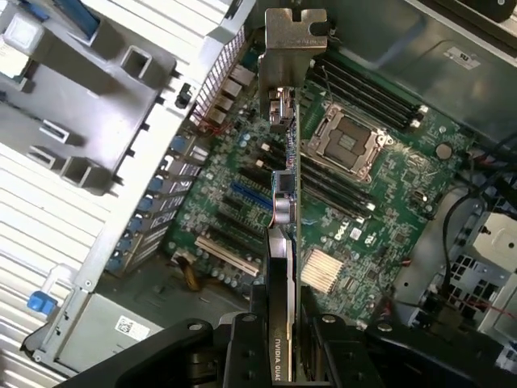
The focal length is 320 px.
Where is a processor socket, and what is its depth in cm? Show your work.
Pixel: (347, 141)
Edge pixels: (319, 126), (375, 159)
Size in pixels = √((375 - 319)² + (159 - 126)²) = 65 px
Real size ≈ 8.1 cm
Distance from the camera = focal length · real size / size in pixels = 320 · 8.1 / 65 = 39.9 cm
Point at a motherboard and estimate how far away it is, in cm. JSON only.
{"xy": [383, 155], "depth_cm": 40.0}
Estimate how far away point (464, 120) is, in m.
0.388
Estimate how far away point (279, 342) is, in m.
0.139
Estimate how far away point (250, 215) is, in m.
0.401
